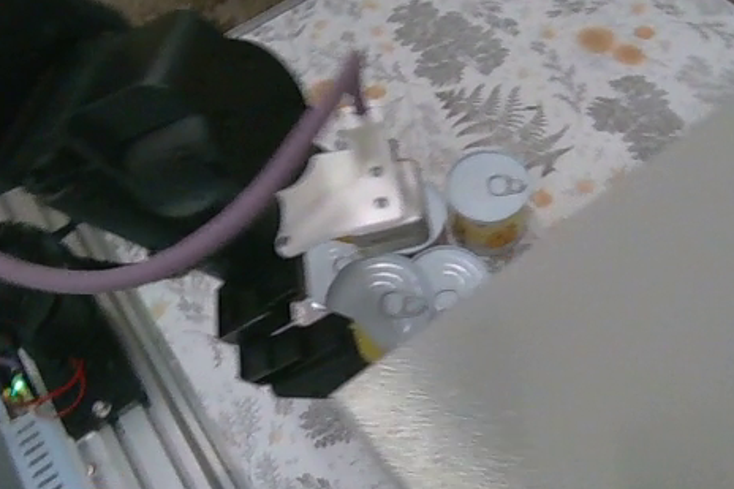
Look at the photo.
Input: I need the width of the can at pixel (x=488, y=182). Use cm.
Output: 6.7
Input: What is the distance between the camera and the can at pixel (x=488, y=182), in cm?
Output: 53.6
